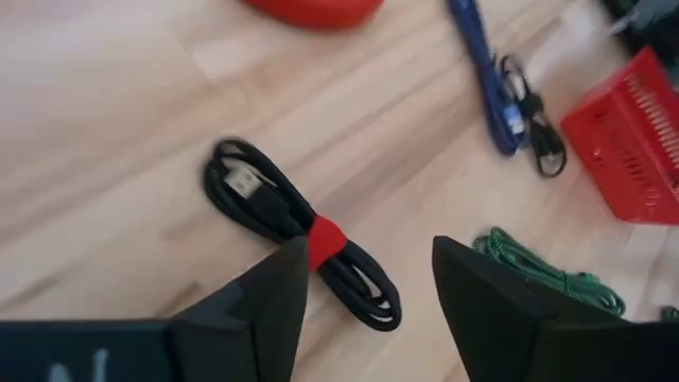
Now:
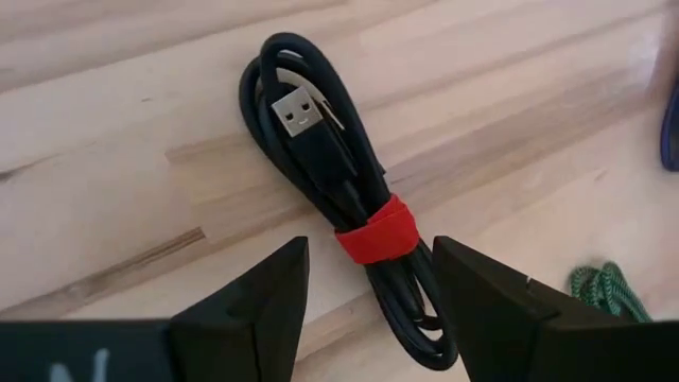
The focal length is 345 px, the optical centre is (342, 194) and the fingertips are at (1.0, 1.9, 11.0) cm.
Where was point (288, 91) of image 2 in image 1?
[234, 171]
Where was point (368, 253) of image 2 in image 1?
[315, 257]
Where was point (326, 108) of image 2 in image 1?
[262, 177]
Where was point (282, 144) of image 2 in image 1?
[238, 205]
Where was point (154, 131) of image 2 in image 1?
[148, 222]
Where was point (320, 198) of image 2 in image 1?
[273, 233]
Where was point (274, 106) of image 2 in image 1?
[227, 182]
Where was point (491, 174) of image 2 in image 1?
[388, 191]
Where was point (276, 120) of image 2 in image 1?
[230, 190]
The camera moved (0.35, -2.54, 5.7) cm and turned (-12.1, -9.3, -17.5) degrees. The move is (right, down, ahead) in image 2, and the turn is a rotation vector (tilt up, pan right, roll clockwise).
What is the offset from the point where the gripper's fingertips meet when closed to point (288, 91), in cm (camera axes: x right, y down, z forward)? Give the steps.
Same point in image 1: (234, 171)
Lens distortion: small
Without the rotation = (234, 171) rotated by (12.1, 9.3, 17.5) degrees = (312, 75)
Parallax in x = 312 − 288 = 24 px
Pixels from centre = 312 − 342 = -30 px
Depth = (focal length × move right − pixels from centre × move ahead) ÷ parallax = (345 × 0.35 − (-30) × 5.7) ÷ 24 = (120.75 − (-171)) ÷ 24 = 291.75 ÷ 24 = 12.2 cm
Right of the camera = (x − centre x) × depth ÷ focal length = (288 − 342) × 12.2 ÷ 345 = -1.9 cm
Down from the camera = (y − centre y) × depth ÷ focal length = (91 − 194) × 12.2 ÷ 345 = -3.6 cm
From the fingertips = (right, down, depth) − fingertips = (-1.9, -3.6, 12.2) − (1.0, 1.9, 11.0) = (-2.9, -5.5, 1.2) cm
Would the fingertips close on that exact spot? no
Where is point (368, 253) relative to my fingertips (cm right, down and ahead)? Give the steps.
Same point in image 1: (315, 257)
Lens distortion: small
Without the rotation = (315, 257) rotated by (12.1, 9.3, 17.5) degrees = (364, 182)
Parallax in y = 182 − 253 = -71 px
Pixels from centre = 182 − 194 = -12 px
Depth = (focal length × move down − pixels from centre × move ahead) ÷ parallax = (345 × (-2.54) − (-12) × 5.7) ÷ (-71) = (-876.3 − (-68.4)) ÷ (-71) = -807.9 ÷ (-71) = 11.4 cm
Right of the camera = (x − centre x) × depth ÷ focal length = (368 − 342) × 11.4 ÷ 345 = 0.9 cm
Down from the camera = (y − centre y) × depth ÷ focal length = (253 − 194) × 11.4 ÷ 345 = 1.9 cm
From the fingertips = (right, down, depth) − fingertips = (0.9, 1.9, 11.4) − (1.0, 1.9, 11.0) = (-0.1, 0.0, 0.4) cm
Would the fingertips close on that exact spot? yes
